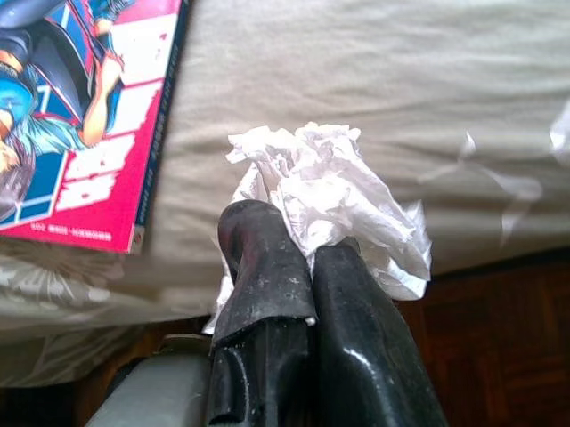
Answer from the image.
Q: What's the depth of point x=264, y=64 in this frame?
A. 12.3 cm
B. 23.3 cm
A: B
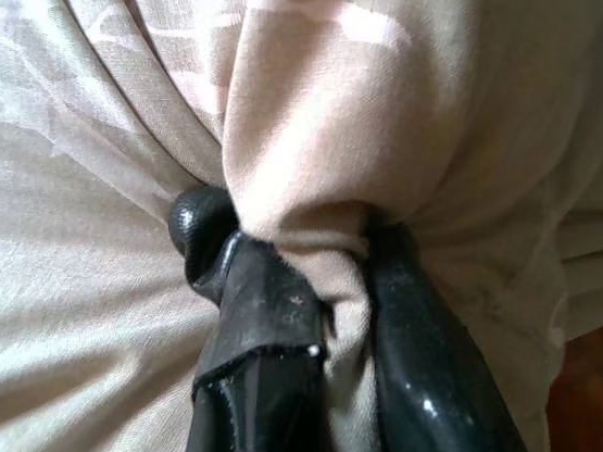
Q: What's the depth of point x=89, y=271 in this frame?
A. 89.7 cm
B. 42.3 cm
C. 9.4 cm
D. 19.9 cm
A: C
